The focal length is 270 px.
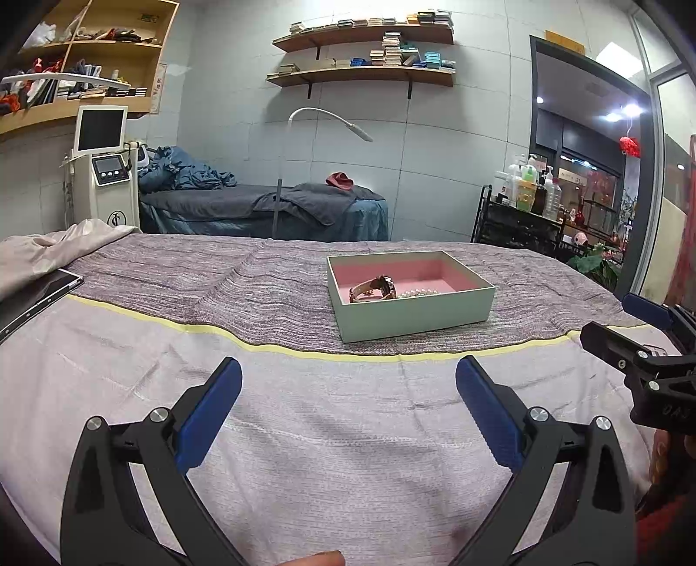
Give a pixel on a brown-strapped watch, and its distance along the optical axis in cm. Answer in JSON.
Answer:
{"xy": [373, 288], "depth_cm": 38.3}

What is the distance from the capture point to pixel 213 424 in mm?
76

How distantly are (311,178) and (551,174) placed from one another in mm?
1413

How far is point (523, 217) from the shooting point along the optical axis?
0.845m

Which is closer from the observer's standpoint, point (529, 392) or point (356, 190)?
point (529, 392)

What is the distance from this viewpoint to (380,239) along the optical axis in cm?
128.2

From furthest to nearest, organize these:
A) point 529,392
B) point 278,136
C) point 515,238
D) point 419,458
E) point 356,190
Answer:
point 278,136
point 356,190
point 515,238
point 529,392
point 419,458

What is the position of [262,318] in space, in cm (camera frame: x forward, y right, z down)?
(31.4, -10.3, 4.5)

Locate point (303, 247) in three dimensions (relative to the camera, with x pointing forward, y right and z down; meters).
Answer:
(0.571, -0.093, -0.073)

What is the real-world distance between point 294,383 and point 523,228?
39.53 inches

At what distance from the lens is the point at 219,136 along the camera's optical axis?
1852mm

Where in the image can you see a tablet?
(34,296)

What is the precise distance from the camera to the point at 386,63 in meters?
1.084

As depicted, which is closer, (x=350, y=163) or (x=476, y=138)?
(x=476, y=138)

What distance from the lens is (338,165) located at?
1.576 m

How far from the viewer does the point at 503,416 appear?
6.6 cm

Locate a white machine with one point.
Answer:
(106, 173)

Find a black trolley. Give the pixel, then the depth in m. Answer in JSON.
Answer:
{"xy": [517, 222], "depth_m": 0.864}

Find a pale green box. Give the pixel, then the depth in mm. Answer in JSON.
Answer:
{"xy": [413, 311], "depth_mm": 286}

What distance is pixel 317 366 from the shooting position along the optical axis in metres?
0.245

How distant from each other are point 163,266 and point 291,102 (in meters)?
1.664

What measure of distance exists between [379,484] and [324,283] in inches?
12.65
